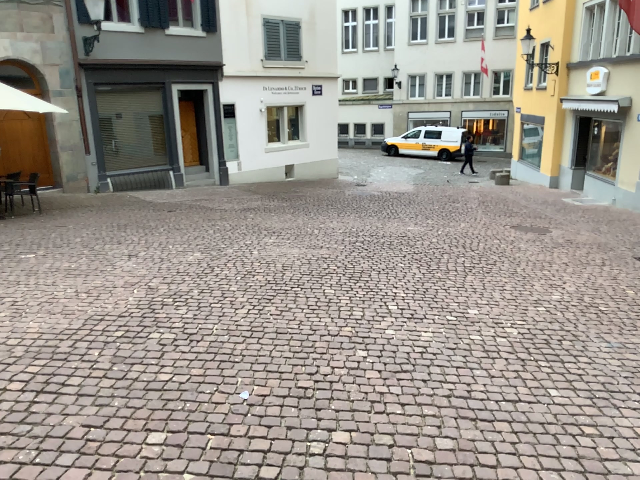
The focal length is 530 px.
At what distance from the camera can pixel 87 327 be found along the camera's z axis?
13.5ft

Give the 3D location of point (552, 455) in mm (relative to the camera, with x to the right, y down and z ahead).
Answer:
(1197, 1080, 2660)

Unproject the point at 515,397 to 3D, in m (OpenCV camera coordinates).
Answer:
(1.24, 0.97, 3.26)

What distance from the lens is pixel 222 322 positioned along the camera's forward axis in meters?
4.38

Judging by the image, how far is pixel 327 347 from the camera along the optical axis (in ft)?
12.9

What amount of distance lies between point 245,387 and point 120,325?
149 cm

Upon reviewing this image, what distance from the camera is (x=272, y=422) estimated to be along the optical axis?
2.85 m

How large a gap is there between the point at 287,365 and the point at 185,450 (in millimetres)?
1133

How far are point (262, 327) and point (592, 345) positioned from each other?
2686 mm

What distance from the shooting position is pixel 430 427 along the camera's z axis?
9.45 feet

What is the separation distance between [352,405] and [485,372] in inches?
42.8

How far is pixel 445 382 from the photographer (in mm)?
3441

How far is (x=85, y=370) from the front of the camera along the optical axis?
3.37 m

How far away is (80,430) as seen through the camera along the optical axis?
2.69 m

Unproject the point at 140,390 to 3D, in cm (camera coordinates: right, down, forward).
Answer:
(-104, 89, 314)

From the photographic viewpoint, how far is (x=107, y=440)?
2.61 meters
